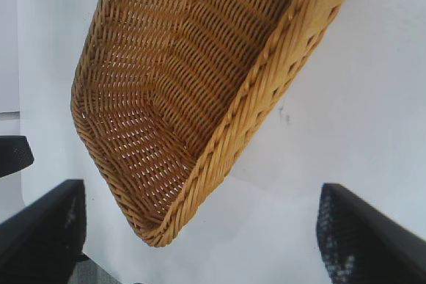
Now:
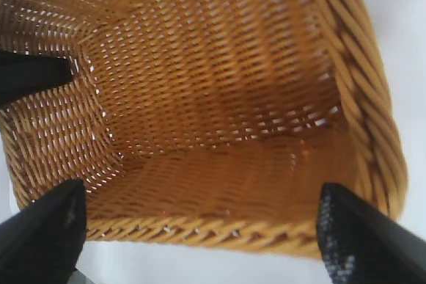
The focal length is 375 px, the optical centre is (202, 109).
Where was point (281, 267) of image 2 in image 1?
[290, 256]
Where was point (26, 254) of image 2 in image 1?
on the gripper
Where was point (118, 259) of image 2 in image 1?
[129, 248]
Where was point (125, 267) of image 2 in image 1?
[135, 256]
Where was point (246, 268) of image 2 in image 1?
[256, 257]
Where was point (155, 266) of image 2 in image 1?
[165, 255]
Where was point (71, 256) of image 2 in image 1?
on the gripper
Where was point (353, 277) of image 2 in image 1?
on the gripper
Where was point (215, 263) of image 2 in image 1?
[224, 252]
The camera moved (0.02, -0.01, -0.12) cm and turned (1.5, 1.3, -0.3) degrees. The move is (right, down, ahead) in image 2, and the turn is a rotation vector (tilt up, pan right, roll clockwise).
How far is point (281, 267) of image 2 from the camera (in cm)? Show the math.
Same point in image 1: (290, 256)
Lens distortion: small
Without the rotation = (290, 256) rotated by (-1.5, -1.3, 0.3) degrees = (281, 267)
Parallax in x = 281 - 281 = 0 px, too small to triangulate
Depth: about 29.6 cm
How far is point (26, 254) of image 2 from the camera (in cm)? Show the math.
Same point in image 1: it moves with the camera, so can't triangulate
Depth: about 8.3 cm
